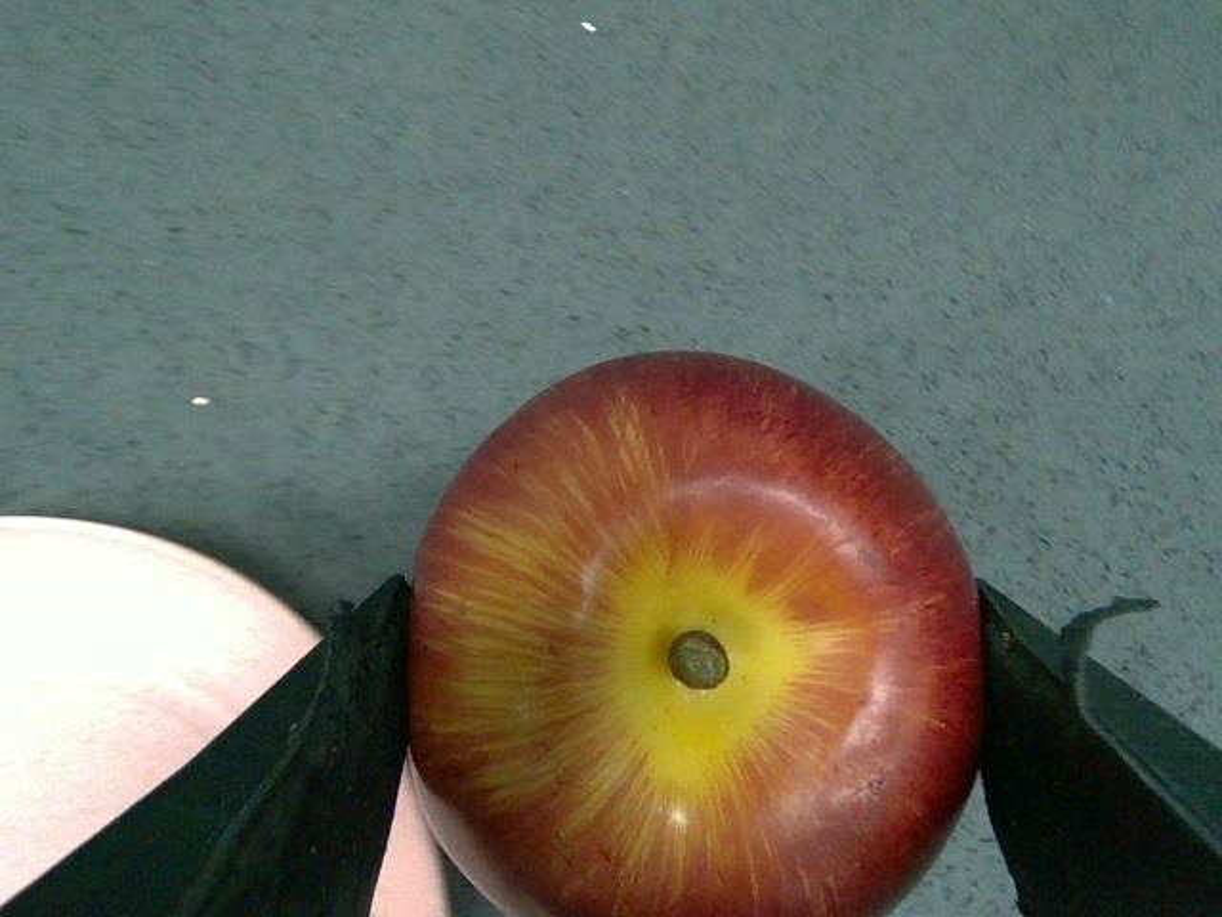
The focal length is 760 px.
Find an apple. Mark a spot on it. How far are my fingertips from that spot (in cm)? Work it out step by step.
Where the fingertips would meet: at (687, 608), depth ≈ 10.2 cm
Apple: at (697, 688), depth ≈ 8.2 cm
Ahead = object depth - fingertip depth = 8.2 - 10.2 = -2.0 cm
Right of the fingertips ≈ -0.1 cm
Down from the fingertips ≈ 0.5 cm
Distance = √(ahead² + right² + down²) = √((-2.0)² + (-0.1)² + 0.5²) = 2.1 cm
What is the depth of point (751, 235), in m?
0.280
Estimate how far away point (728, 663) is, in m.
0.082
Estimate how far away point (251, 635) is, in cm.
18.7
